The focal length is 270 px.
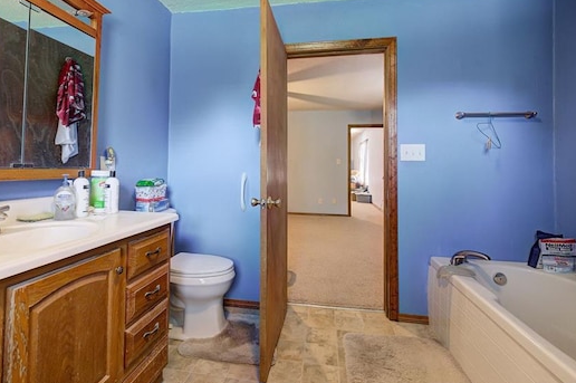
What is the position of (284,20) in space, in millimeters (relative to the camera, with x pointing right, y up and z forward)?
(-36, 1322, 1959)

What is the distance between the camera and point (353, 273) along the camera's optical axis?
9.32 feet

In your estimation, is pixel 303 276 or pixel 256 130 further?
pixel 303 276

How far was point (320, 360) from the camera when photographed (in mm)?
1588

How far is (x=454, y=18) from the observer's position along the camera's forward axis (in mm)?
1842

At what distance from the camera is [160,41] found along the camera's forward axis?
192cm

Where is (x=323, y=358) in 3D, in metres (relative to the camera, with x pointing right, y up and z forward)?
(0.19, -0.94, 1.60)

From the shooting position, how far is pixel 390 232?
1980mm

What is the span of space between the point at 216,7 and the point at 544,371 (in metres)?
2.71

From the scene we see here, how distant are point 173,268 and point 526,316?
84.1 inches

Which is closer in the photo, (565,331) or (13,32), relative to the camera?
(13,32)

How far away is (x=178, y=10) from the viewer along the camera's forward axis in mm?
2006

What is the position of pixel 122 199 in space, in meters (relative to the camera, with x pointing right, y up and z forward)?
(-1.07, -0.04, 1.66)

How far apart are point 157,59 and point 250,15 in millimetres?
800

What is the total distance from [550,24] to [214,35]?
236 cm

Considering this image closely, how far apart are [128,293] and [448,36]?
245cm

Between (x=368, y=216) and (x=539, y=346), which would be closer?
(x=539, y=346)

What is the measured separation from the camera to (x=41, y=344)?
0.76 metres

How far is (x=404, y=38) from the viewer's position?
74.2 inches

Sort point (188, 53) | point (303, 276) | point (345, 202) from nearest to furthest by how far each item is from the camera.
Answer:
point (188, 53)
point (303, 276)
point (345, 202)

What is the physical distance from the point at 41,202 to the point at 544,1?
10.5ft

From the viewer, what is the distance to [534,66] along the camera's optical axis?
71.7 inches

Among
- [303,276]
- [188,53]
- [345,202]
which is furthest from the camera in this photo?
[345,202]
